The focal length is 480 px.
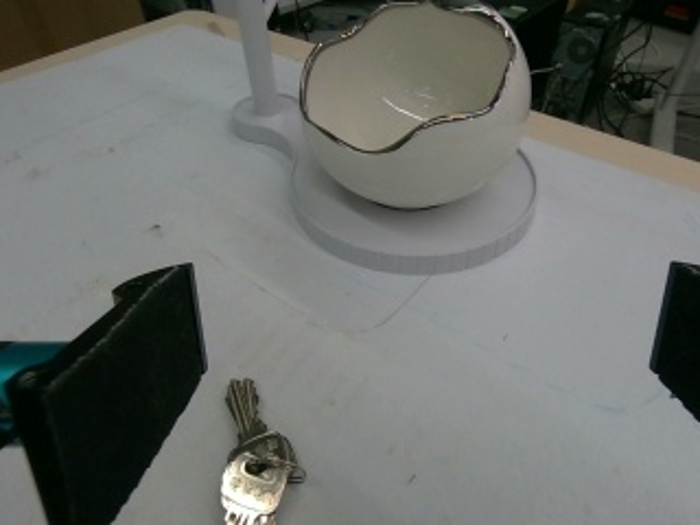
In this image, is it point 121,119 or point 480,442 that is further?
point 121,119

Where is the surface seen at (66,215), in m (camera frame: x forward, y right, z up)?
(0.329, -0.190, 0.032)

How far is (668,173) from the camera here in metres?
0.363

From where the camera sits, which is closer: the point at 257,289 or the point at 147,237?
the point at 257,289

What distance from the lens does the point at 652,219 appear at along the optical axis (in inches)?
11.87

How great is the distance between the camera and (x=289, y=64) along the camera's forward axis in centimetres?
48.8

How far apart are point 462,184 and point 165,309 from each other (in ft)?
0.665

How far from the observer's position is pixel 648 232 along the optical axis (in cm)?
29.3

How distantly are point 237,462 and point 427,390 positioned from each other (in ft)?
0.293

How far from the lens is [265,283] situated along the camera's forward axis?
277 mm

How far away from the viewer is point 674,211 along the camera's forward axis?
1.006 ft

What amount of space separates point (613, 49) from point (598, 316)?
1654 mm

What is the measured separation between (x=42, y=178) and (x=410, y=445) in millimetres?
330

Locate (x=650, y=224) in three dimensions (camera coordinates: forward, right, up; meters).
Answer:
(0.298, 0.196, 0.025)

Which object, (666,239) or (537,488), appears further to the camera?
(666,239)

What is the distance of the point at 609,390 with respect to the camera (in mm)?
218

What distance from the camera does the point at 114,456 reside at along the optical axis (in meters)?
0.067

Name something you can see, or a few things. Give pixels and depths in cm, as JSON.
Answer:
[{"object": "keys", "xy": [250, 467], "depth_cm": 19.4}, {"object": "egg-shaped bowl", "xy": [416, 103], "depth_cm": 32.4}, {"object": "white stand", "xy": [427, 235], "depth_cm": 27.8}]
